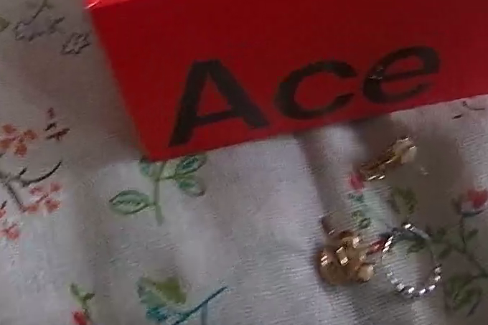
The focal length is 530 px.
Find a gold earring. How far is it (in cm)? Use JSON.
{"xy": [404, 150], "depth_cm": 13.9}
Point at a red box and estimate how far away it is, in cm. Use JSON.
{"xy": [288, 46], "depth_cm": 11.3}
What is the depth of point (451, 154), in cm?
13.6
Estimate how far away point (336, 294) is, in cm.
12.5
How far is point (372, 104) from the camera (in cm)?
14.0
